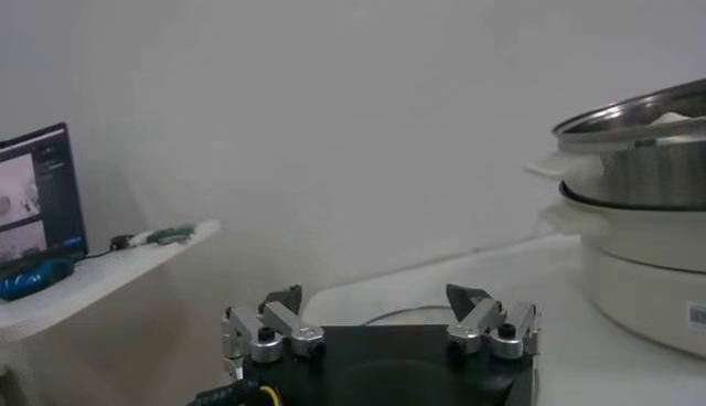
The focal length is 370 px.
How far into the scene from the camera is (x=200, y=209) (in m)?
0.736

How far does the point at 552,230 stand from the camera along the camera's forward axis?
670 millimetres

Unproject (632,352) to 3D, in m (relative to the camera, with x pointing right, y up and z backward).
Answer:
(0.270, -0.138, -0.348)

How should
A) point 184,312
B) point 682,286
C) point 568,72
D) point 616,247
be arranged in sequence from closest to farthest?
point 682,286
point 616,247
point 568,72
point 184,312

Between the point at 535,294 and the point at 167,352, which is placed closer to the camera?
the point at 535,294

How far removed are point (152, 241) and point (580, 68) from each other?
750mm

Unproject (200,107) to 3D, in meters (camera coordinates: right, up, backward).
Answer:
(-0.291, 0.193, -0.690)

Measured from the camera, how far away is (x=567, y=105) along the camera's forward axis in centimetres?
62.3

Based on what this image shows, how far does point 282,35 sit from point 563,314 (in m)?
0.615

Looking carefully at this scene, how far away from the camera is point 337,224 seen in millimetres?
715

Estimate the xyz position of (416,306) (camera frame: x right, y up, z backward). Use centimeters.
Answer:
(9.7, -14.9, -55.7)

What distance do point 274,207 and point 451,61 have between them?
424 mm

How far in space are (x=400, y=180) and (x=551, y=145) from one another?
27.1 cm

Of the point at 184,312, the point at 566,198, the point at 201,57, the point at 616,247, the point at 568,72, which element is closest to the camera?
the point at 616,247

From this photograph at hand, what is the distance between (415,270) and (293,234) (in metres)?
0.248

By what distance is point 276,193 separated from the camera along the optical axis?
0.712m

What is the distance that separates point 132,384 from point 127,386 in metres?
0.017

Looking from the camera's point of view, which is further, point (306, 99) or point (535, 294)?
point (306, 99)

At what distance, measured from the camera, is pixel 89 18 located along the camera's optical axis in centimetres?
67.7

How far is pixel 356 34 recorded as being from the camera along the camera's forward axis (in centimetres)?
63.4

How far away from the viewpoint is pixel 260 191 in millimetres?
715

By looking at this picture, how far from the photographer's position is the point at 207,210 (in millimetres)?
735

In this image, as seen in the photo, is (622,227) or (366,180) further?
(366,180)
